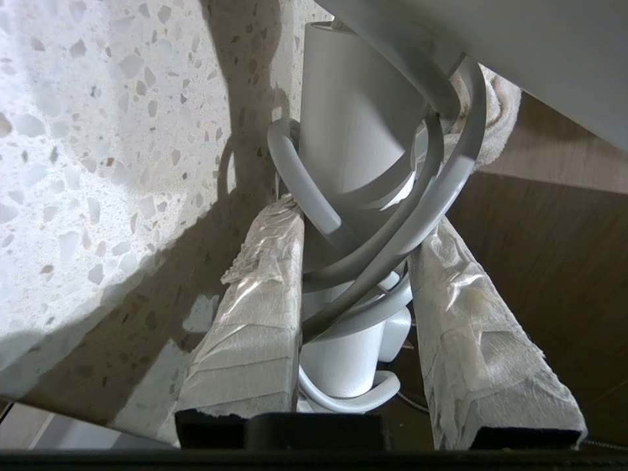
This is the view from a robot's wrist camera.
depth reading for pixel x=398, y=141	11.4 cm.
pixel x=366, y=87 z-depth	10.7 cm.
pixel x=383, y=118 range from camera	11.0 cm.
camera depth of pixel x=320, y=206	11.7 cm.
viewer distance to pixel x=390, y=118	11.0 cm.
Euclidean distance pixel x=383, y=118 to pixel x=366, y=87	0.9 cm.
